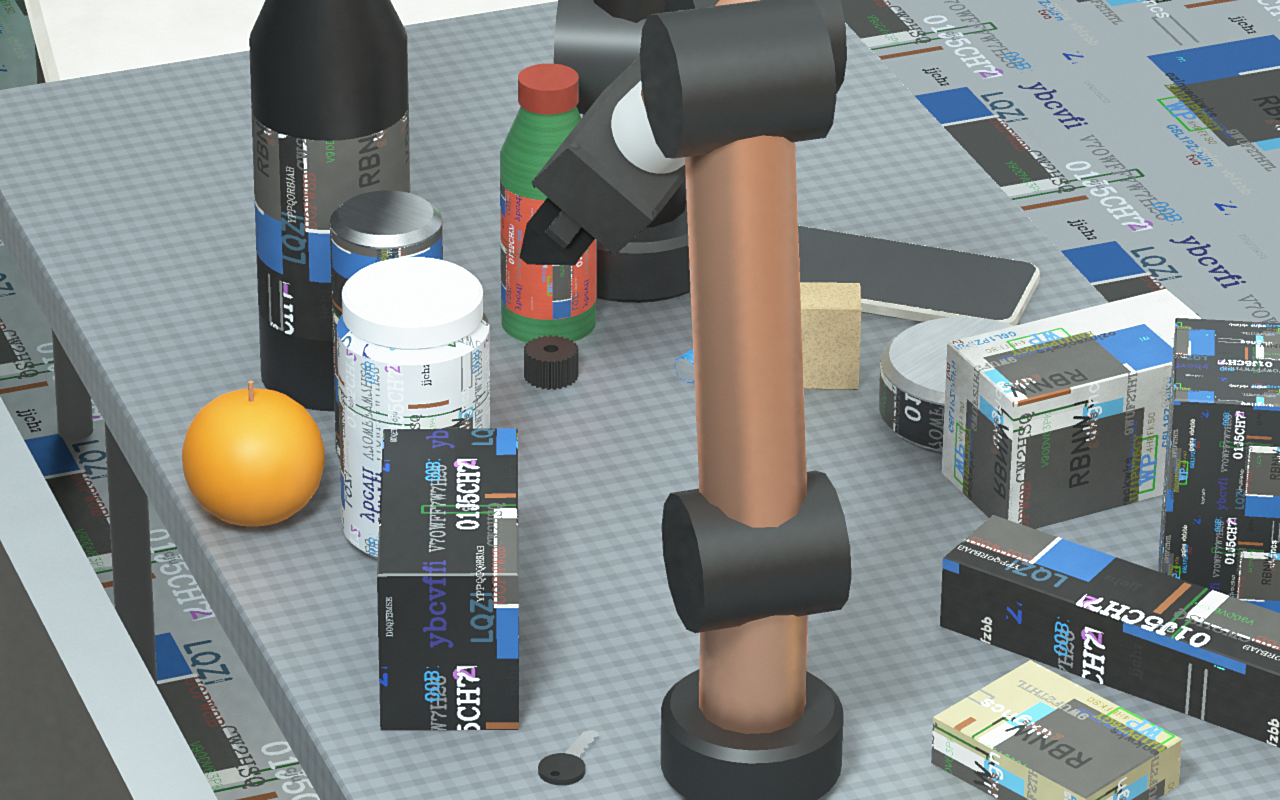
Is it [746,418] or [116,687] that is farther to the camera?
[746,418]

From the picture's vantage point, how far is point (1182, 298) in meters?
4.184

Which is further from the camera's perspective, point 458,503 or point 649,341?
point 649,341

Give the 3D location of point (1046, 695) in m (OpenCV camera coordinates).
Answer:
(0.179, 0.130, 2.227)

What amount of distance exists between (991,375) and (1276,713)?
23.8 centimetres

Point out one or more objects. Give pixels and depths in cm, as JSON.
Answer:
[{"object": "gear", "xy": [551, 362], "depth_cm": 250.0}]

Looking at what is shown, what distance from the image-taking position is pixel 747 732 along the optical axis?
218.3 centimetres

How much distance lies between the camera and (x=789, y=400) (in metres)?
2.122

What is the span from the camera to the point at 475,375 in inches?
91.46

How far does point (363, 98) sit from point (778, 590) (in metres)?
0.396

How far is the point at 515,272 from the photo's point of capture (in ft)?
8.301

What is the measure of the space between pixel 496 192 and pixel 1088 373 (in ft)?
1.421

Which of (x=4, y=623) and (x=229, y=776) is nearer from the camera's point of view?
(x=4, y=623)

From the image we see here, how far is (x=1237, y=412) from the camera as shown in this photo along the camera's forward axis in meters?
2.249

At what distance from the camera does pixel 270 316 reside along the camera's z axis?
2.477 meters

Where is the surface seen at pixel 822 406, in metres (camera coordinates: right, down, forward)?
(0.090, 0.003, 2.494)

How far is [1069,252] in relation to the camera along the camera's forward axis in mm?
4251
